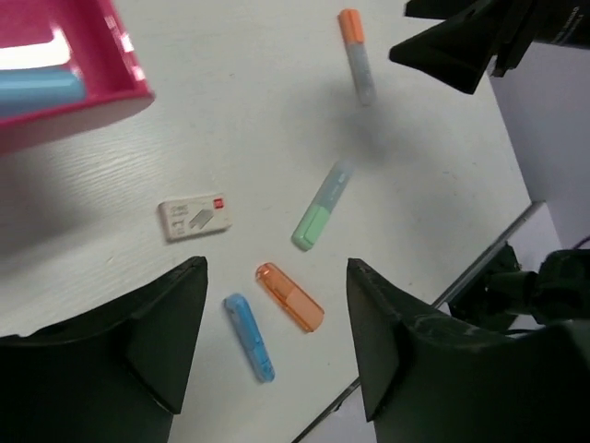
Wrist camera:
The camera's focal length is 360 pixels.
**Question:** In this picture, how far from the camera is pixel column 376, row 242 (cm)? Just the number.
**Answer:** 43.4

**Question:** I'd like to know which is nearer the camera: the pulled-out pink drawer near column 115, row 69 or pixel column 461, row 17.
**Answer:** pulled-out pink drawer near column 115, row 69

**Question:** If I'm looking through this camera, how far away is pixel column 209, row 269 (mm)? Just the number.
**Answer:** 315

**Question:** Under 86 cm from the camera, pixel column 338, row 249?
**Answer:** Yes.

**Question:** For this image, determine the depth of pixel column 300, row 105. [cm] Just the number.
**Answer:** 39.6

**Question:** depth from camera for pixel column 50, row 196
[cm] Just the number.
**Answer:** 25.6

